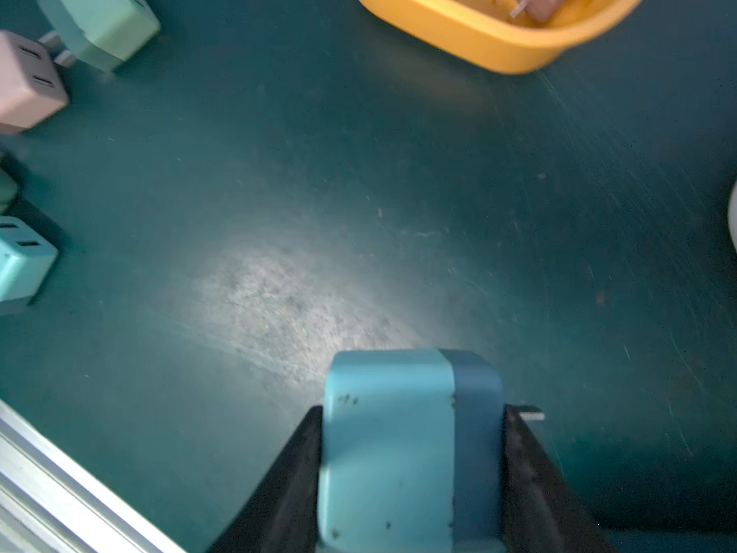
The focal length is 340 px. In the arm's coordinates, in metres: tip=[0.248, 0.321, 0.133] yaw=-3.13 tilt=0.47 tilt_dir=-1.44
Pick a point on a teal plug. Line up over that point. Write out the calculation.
Teal plug: pixel (387, 451)
Going straight down, the gripper lands at: (416, 437)
Error right in the image: about -0.007 m
Error up in the image: about 0.003 m
Image right, in the arm's axes = (cos(yaw), sin(yaw)) = (cos(-3.13), sin(-3.13)) = (-1.000, -0.012)
Image up, in the arm's axes = (-sin(yaw), cos(yaw)) = (0.012, -1.000)
Move = error right * image right + error up * image up = -0.007 * (-1.000, -0.012) + 0.003 * (0.012, -1.000) = (0.007, -0.003) m
Goal = tip + move = (0.248, 0.321) + (0.007, -0.003) = (0.255, 0.318) m
Length of the move = sqrt(0.007^2 + (-0.003)^2) = 0.008 m
Lined up already (within 0.02 m)? 0.008 < 0.02, so yes
